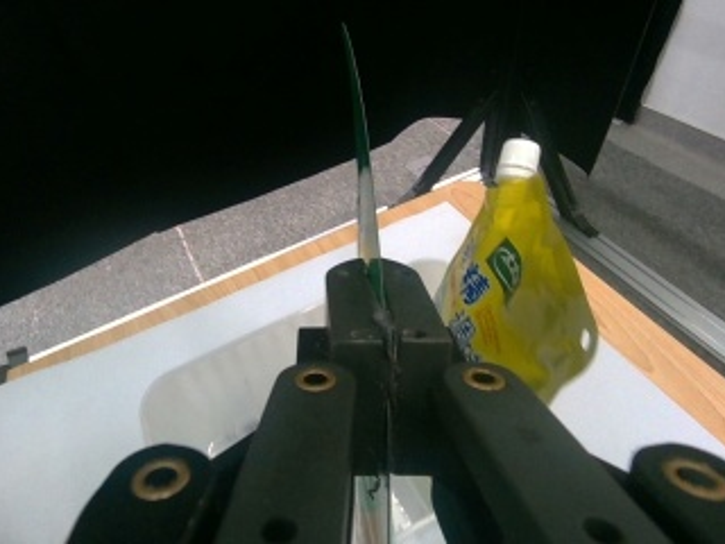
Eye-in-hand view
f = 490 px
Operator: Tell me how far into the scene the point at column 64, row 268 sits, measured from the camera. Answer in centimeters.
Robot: 125.2 cm
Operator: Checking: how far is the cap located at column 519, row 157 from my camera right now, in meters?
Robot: 0.263 m
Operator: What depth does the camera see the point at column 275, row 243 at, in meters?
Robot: 1.454 m
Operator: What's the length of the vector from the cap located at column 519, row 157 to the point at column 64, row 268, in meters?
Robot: 1.321 m
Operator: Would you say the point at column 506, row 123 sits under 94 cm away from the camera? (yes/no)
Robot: no
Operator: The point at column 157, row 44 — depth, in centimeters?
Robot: 102.2 cm
